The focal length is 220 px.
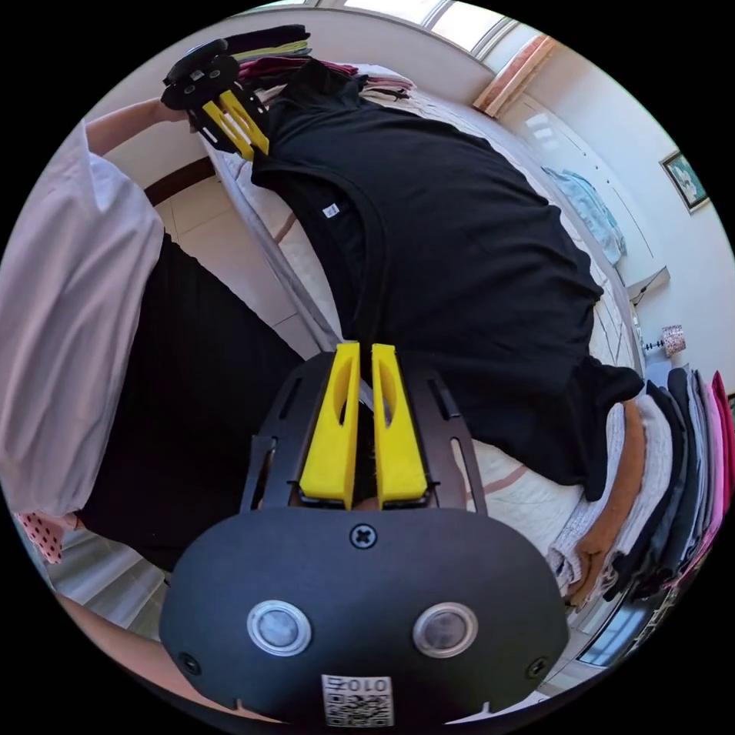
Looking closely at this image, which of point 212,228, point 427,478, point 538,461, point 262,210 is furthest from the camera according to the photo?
point 212,228

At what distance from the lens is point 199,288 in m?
0.19

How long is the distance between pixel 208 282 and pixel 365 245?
19.1 cm

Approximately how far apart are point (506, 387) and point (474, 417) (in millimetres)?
45

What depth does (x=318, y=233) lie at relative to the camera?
0.22 metres

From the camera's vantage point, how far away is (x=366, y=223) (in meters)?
0.19

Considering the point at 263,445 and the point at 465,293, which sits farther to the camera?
the point at 465,293

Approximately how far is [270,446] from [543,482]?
0.30 metres

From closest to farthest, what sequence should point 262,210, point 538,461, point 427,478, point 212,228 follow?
point 427,478 → point 538,461 → point 262,210 → point 212,228

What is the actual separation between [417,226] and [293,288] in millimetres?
173

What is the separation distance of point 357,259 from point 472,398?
0.18 metres

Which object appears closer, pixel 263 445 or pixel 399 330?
pixel 263 445

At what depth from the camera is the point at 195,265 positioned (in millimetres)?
207

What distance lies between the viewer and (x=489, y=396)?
0.20 m

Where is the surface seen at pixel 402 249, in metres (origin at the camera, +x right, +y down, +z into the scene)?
(0.036, -0.122, 0.205)

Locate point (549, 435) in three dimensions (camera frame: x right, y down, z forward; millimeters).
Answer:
(205, 74, 184)

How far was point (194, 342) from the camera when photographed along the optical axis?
170 mm

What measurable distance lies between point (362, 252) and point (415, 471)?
209 millimetres

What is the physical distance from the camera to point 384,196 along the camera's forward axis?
0.21 metres

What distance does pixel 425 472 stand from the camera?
65 mm

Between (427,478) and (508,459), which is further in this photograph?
(508,459)

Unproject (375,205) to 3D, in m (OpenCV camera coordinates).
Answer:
(0.009, -0.182, 0.204)

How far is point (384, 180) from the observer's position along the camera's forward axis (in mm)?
208
